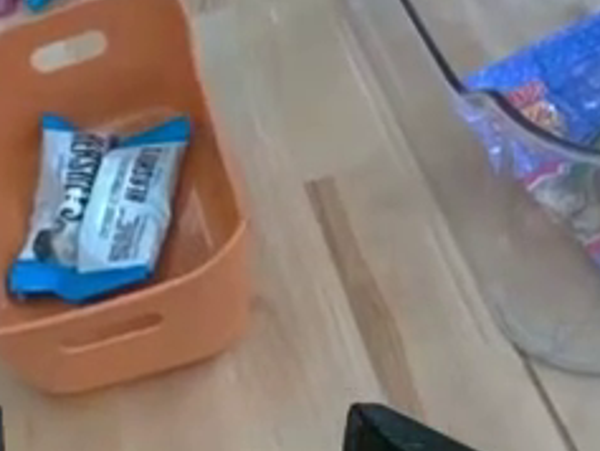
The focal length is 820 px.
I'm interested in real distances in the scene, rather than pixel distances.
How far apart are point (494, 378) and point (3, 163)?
0.213m

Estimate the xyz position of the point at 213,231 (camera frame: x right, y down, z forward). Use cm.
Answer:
(-3.3, 0.2, 31.5)

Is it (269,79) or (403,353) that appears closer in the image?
(403,353)

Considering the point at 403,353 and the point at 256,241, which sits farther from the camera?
the point at 256,241

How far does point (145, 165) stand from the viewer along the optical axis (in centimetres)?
33.0

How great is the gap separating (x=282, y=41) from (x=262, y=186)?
0.287 ft

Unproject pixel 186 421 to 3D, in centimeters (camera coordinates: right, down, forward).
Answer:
(-3.8, 6.6, 27.3)

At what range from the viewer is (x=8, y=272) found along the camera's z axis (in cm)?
30.7

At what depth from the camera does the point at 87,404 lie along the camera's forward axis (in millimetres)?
280

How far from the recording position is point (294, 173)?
34.0 centimetres

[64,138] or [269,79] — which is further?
[269,79]

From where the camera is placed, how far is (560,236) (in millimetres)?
304

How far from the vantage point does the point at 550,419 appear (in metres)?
0.262

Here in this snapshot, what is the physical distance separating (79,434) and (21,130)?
0.144m

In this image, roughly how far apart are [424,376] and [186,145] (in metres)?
0.135

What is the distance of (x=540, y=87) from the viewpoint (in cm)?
32.7

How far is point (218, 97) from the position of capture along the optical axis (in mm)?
375

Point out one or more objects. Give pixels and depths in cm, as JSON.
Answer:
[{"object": "bars", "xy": [102, 206], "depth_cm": 31.5}]
